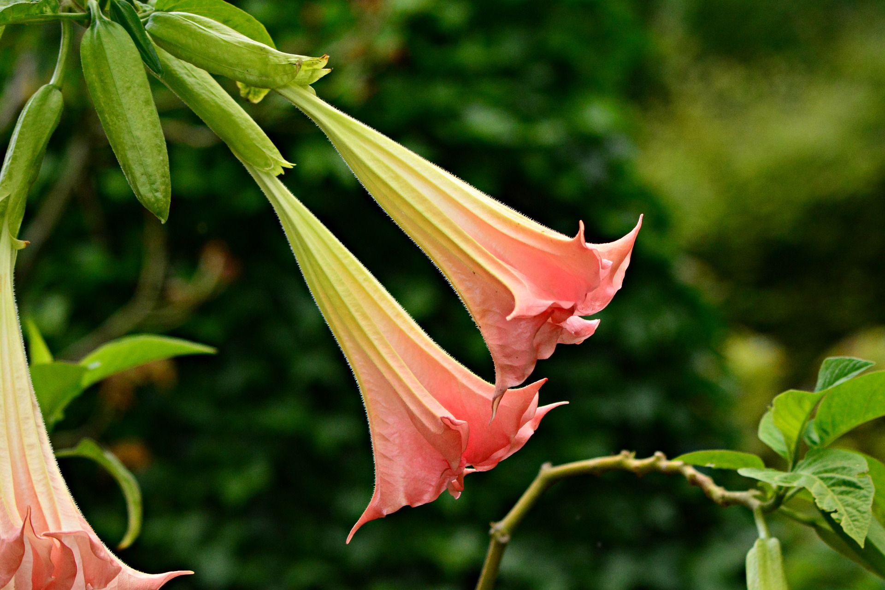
The green bud pod located at (228, 51) is approximately 2.1 centimeters in width.
The span of the green bud pod located at (228, 51) along its longest direction is 8.6 centimeters.
A ruler laid along the ribbed flower tube located at (404, 375) would read about 18.7 centimeters.
The estimated distance from the green bud pod located at (228, 51) to the ribbed flower tube located at (404, 375) is 17.8 centimeters.
